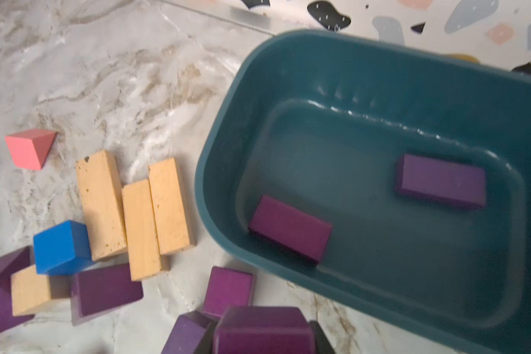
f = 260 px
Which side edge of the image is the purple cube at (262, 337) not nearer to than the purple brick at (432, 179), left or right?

Right

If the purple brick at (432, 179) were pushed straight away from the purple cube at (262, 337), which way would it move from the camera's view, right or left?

Right

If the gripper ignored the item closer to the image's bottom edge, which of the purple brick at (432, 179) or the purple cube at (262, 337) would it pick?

The purple brick

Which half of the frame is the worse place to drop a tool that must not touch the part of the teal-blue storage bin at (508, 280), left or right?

Right

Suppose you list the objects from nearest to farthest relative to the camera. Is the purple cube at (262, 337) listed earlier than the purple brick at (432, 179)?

Yes

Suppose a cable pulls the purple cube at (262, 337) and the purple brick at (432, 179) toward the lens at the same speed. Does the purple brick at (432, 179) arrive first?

No

